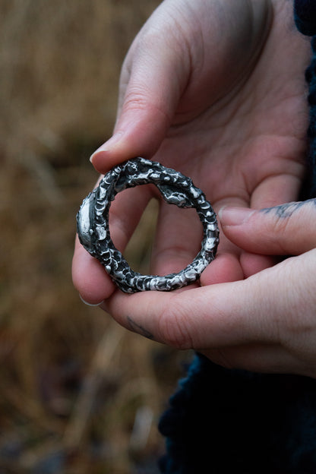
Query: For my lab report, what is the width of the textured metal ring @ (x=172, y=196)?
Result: About 5.2 cm.
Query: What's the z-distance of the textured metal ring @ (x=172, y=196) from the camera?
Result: Maybe 27.3 cm.
